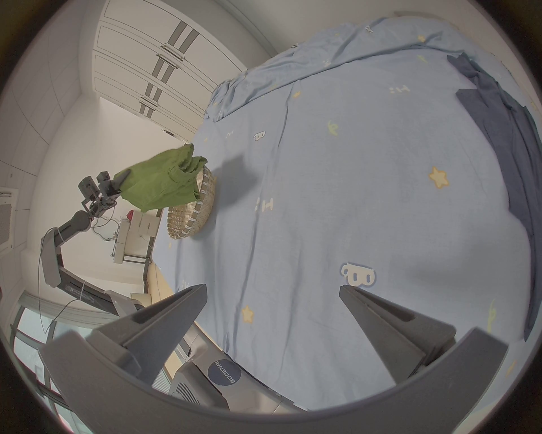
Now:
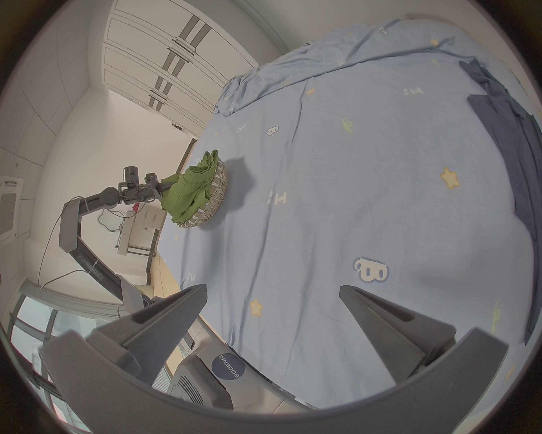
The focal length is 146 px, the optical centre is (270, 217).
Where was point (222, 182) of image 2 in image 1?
[210, 189]
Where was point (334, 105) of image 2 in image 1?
[320, 107]
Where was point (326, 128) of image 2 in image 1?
[311, 132]
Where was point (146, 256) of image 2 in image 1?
[143, 264]
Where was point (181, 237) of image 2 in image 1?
[174, 246]
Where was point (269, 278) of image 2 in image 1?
[258, 284]
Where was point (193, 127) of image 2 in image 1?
[184, 133]
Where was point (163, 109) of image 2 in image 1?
[154, 116]
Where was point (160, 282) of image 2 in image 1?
[157, 290]
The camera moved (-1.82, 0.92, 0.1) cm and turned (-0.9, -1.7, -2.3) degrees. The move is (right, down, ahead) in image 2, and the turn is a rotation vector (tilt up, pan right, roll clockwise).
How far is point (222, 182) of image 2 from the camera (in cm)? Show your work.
In image 1: (210, 189)
Lens distortion: small
With the camera's turn undone = (210, 189) rotated by (0.9, 1.7, 2.3) degrees = (216, 185)
Parallax in x = 216 - 222 = -6 px, too small to triangulate
Estimated depth ≈ 43.4 cm
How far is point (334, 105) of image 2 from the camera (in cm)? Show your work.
In image 1: (320, 107)
Lens distortion: too large to triangulate
Estimated depth ≈ 30.6 cm
